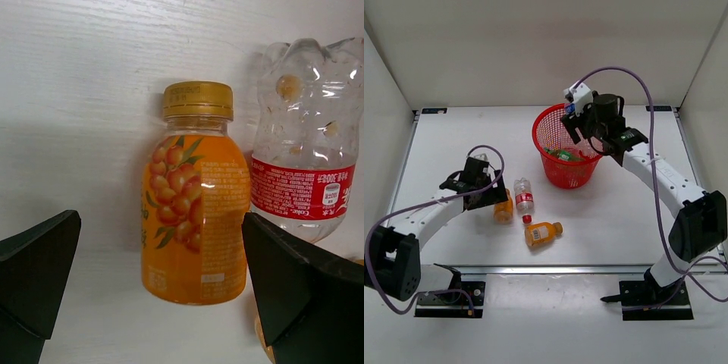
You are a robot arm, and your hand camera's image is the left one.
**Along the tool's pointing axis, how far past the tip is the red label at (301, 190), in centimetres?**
2.0 centimetres

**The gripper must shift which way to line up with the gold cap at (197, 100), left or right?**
Right

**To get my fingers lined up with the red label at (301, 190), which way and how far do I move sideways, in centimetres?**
Right 7.7 centimetres

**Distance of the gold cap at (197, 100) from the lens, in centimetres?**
14.9 centimetres

